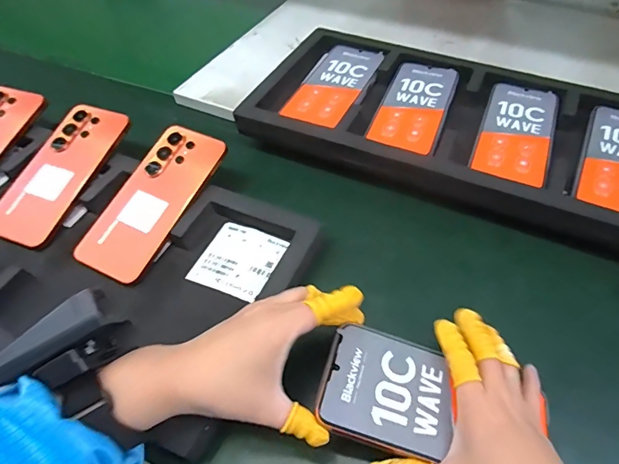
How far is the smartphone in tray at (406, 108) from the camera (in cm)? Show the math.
Edges: (429, 66), (397, 148)
Physical size parallel to the image plane: about 10.5 cm
Size in the image = sqrt((429 - 397)^2 + (148 - 66)^2) = 88 px
Focal length: about 410 px
Depth = focal length * physical size / size in the image = 410 * 10.5 / 88 = 48.9 cm
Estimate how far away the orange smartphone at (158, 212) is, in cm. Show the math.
Edges: (207, 135), (101, 273)
Physical size parallel to the image plane: about 17.9 cm
Size in the image = sqrt((207 - 101)^2 + (273 - 135)^2) = 174 px
Depth = focal length * physical size / size in the image = 410 * 17.9 / 174 = 42.2 cm
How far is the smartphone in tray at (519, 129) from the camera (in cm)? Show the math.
Edges: (529, 88), (505, 179)
Physical size parallel to the image plane: about 10.6 cm
Size in the image = sqrt((529 - 505)^2 + (179 - 88)^2) = 94 px
Depth = focal length * physical size / size in the image = 410 * 10.6 / 94 = 46.2 cm
